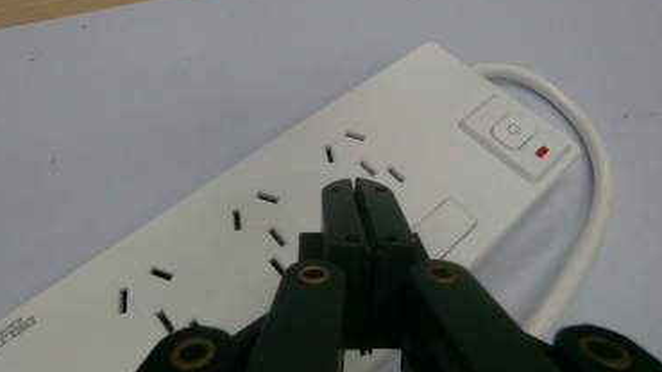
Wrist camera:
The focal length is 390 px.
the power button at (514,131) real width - 0.012 m
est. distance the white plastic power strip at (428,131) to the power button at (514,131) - 0.035 m
